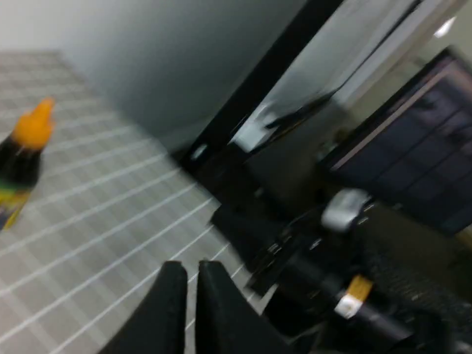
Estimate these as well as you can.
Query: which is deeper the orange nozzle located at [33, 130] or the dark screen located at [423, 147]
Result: The dark screen is the farther one.
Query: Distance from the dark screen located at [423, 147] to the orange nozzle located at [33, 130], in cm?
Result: Roughly 98.7 cm.
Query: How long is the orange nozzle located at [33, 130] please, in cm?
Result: 5.5 cm or so.
